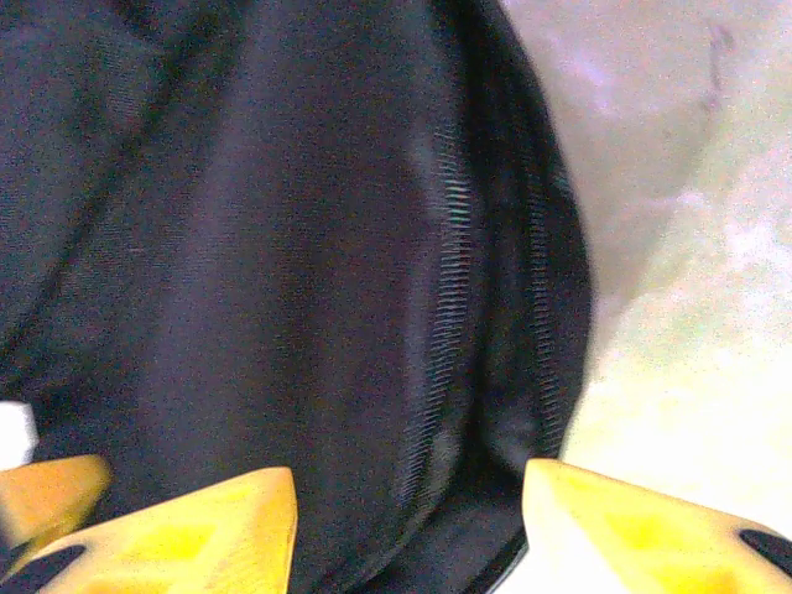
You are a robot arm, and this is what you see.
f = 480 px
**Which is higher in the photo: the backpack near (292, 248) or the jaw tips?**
the backpack near (292, 248)

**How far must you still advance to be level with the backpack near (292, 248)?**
approximately 6.7 cm

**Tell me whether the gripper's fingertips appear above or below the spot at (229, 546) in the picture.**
above

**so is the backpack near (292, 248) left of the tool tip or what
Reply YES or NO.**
YES

